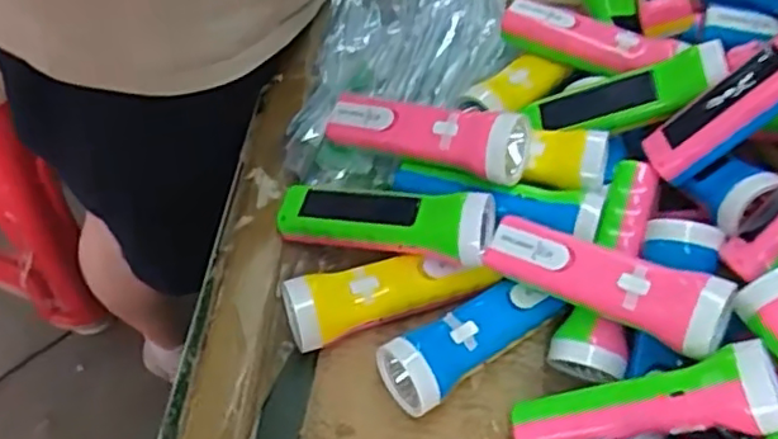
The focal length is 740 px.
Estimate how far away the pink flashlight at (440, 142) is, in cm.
57.5
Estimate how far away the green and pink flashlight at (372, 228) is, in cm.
54.7
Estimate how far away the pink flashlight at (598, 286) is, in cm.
49.6
